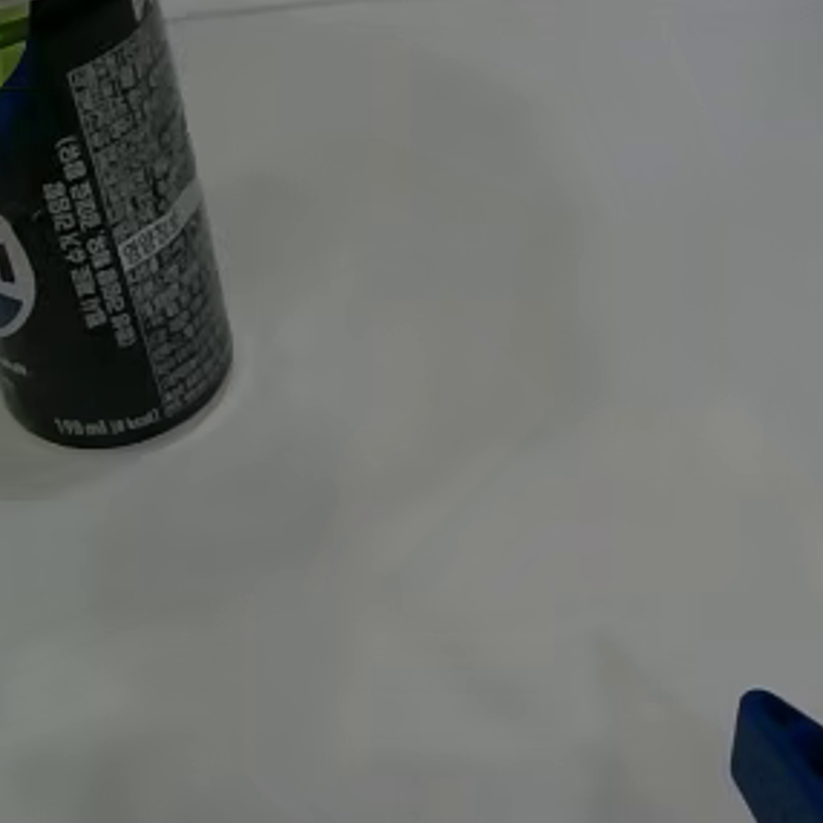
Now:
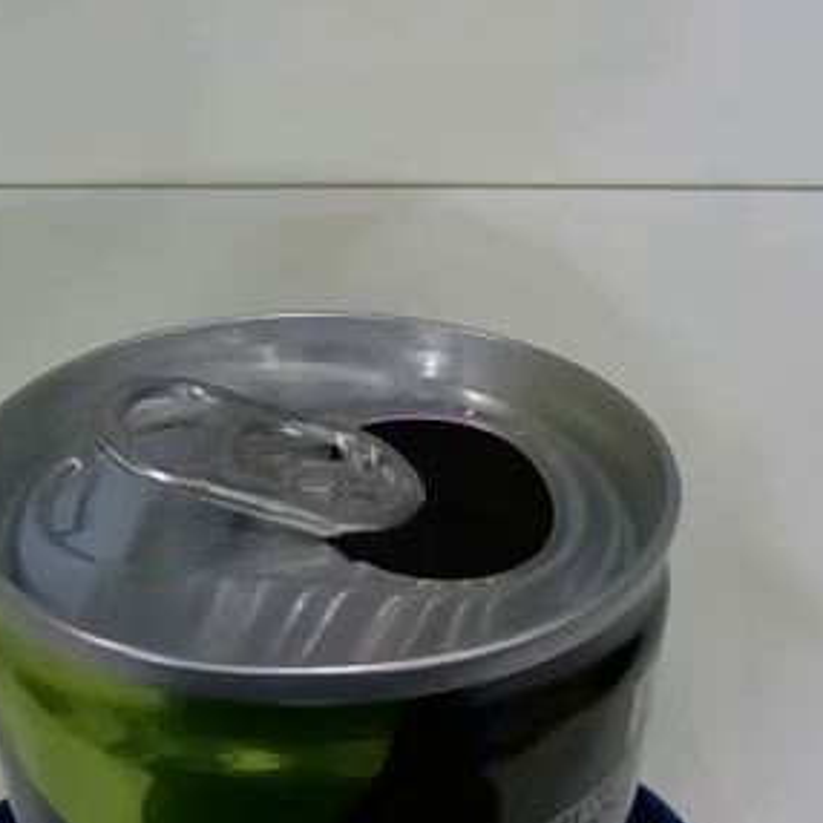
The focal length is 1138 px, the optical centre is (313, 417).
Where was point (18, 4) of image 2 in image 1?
out of view
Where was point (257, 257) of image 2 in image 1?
hidden
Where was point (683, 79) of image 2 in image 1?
out of view
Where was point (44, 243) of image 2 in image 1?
out of view
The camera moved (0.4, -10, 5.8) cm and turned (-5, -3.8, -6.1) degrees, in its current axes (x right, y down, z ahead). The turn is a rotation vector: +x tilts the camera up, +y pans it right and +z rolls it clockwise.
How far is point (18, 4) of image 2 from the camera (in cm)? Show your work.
Match in image 1: out of view, so can't triangulate
Depth by eye ~ 35.7 cm
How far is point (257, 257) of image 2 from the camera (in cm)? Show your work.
Match in image 1: hidden, so can't triangulate
Depth by eye ~ 27.9 cm
